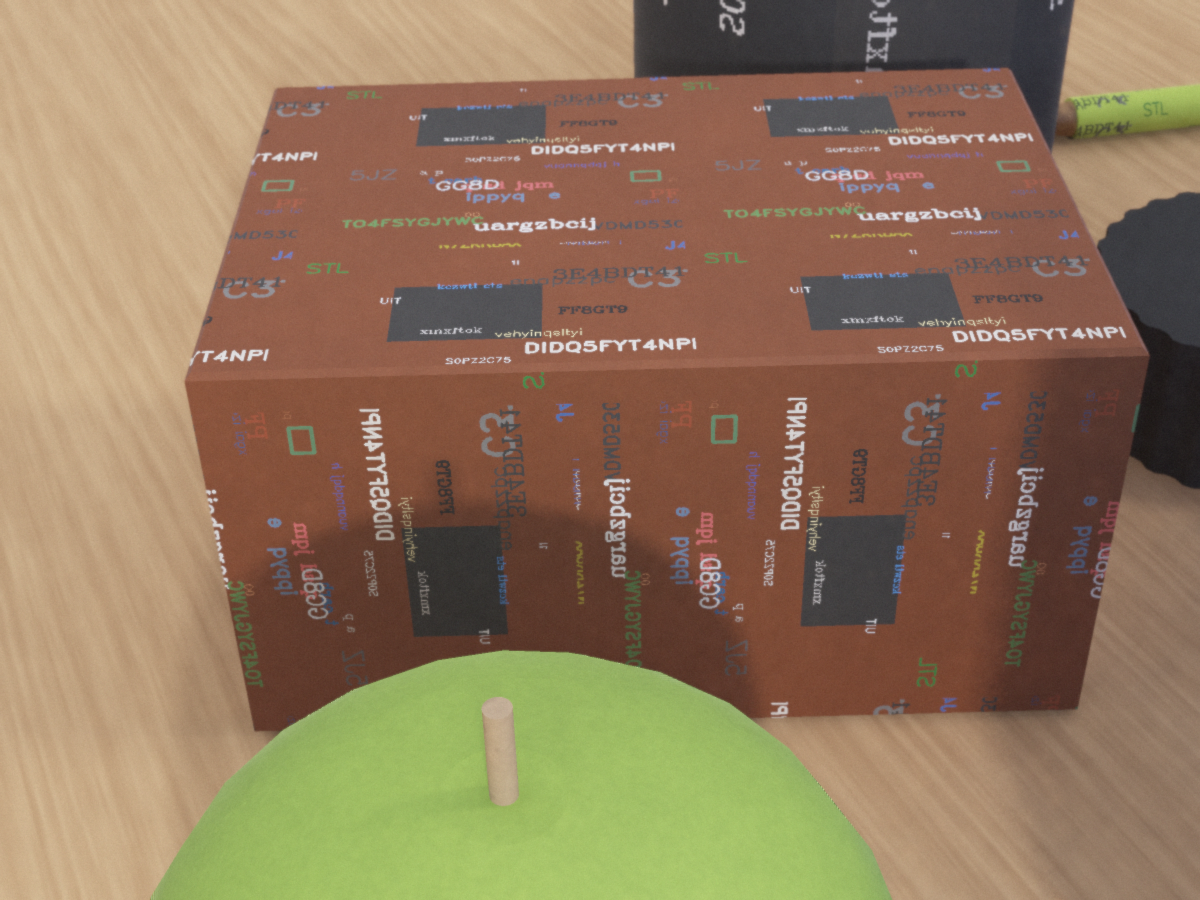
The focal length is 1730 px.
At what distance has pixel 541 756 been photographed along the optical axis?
0.486ft

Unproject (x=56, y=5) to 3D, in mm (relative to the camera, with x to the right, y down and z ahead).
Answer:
(-145, -119, 463)

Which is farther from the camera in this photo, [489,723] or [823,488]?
[823,488]

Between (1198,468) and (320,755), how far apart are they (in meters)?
0.181

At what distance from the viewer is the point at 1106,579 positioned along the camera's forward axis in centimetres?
27.0

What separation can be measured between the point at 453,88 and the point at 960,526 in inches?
4.23

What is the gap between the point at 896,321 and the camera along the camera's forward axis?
0.708 feet

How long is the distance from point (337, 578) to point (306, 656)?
0.050 feet

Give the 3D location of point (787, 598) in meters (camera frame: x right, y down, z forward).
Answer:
(0.025, 0.020, 0.233)

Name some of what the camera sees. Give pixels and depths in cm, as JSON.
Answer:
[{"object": "box", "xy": [667, 390], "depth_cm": 21.2}]

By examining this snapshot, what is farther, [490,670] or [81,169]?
[81,169]

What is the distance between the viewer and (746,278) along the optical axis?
0.737 ft

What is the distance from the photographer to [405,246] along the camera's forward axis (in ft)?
0.765

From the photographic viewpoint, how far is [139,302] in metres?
0.341

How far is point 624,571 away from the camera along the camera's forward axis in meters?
0.229

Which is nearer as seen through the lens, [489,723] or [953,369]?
[489,723]

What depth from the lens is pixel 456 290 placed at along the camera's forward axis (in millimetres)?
224

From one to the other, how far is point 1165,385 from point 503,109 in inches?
4.55
